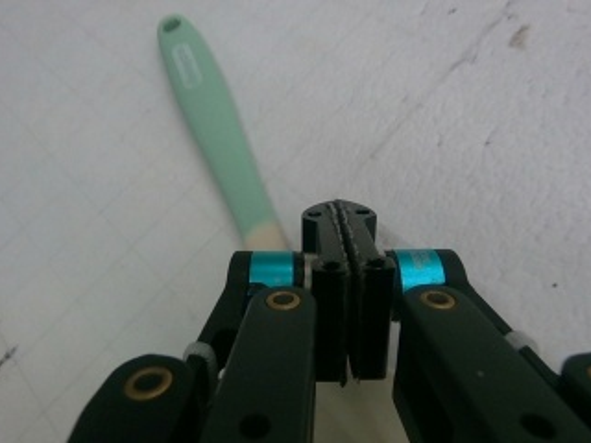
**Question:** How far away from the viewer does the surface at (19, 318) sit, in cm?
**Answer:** Approx. 12.8 centimeters.

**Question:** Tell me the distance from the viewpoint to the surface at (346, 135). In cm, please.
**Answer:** Approx. 13.1 centimeters.

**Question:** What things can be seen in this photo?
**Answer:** A black robotic gripper with shiny blue parts is in front of a utensil with a pale green handle, lying on a scuffed white surface.

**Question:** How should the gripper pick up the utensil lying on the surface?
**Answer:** Open the jaws, line them up across the handle, and close them gently around it before lifting.

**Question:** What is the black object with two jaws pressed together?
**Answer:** A robotic gripper

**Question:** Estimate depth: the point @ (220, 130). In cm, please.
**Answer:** Approx. 13.8 centimeters.

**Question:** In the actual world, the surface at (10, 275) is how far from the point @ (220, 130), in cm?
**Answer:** Approx. 8.8 centimeters.

